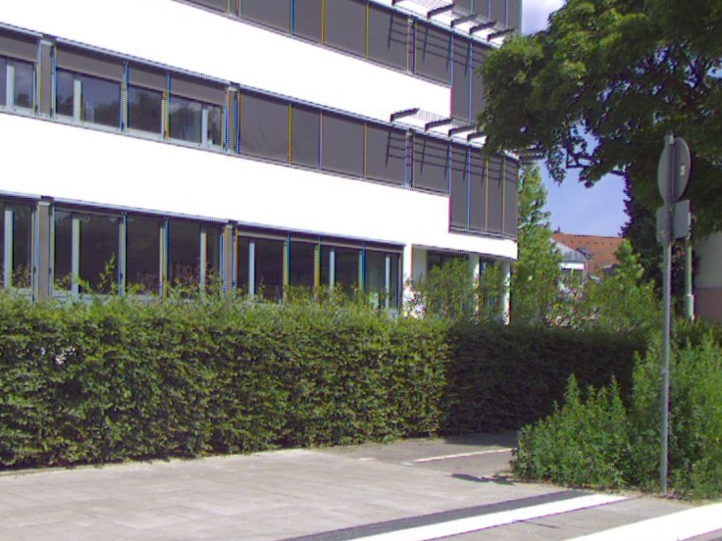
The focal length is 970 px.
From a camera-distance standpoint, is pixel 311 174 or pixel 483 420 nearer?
pixel 483 420

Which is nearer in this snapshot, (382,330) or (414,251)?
(382,330)

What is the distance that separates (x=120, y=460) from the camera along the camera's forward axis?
1025cm

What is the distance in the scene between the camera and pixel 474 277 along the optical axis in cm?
2596

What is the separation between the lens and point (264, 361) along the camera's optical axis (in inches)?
465

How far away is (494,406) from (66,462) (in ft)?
26.8

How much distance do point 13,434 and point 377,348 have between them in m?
5.84

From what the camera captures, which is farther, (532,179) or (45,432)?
(532,179)

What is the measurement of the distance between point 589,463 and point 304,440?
3811 mm

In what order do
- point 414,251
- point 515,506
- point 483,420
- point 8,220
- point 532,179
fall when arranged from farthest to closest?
point 532,179
point 414,251
point 8,220
point 483,420
point 515,506

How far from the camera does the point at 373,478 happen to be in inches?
393

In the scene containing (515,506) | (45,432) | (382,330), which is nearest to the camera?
(515,506)

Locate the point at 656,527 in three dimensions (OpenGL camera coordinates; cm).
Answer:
(236, -203, -844)

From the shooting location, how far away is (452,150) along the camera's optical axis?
2980cm

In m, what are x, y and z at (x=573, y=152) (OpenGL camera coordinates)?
(4.17, 2.26, -21.31)

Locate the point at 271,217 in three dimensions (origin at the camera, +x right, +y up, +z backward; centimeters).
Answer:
(-218, 125, -2370)

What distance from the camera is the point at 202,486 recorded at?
349 inches

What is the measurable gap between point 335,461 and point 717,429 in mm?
3882

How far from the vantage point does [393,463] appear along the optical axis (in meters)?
11.3

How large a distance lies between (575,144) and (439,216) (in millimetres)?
9660

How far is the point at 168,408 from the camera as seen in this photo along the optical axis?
10861mm

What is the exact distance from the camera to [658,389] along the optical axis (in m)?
11.4

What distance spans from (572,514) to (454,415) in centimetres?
680
